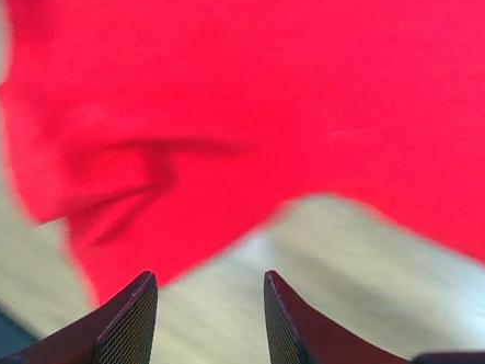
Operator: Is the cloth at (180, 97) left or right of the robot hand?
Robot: left
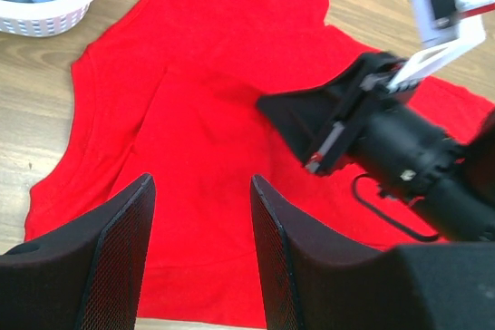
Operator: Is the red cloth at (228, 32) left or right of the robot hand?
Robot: right
